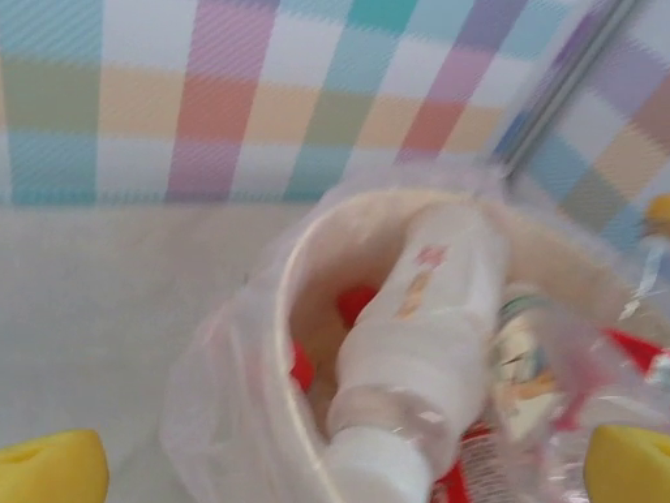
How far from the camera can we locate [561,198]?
2.870 feet

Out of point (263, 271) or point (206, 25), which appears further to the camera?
point (206, 25)

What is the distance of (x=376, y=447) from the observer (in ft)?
0.575

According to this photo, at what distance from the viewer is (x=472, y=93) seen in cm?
79.7

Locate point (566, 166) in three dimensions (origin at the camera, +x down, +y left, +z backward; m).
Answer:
(-0.145, -0.392, -0.862)

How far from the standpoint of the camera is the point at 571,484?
20.7cm

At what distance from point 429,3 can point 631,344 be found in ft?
1.722

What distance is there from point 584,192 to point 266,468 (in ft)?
2.637

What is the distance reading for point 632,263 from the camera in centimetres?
30.7

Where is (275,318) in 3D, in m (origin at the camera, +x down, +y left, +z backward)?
(0.026, 0.023, -0.202)

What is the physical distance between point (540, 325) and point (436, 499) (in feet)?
0.316

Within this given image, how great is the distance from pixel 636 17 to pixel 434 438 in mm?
815

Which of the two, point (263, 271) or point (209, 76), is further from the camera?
point (209, 76)

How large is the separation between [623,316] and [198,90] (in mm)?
498

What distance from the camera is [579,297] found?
33.1cm

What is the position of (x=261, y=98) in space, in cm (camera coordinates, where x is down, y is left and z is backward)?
(-19.1, 9.2, -64.2)

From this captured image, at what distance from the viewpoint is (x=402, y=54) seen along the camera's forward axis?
68.3 centimetres

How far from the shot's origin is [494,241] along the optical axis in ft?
0.985

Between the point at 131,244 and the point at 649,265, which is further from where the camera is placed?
the point at 131,244

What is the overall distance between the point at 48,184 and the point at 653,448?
66.2 cm

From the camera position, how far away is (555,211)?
88.3 cm

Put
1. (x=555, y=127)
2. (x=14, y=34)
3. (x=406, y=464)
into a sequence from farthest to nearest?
(x=555, y=127)
(x=14, y=34)
(x=406, y=464)

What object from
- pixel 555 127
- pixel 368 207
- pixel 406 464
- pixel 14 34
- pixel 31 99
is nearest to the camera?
pixel 406 464
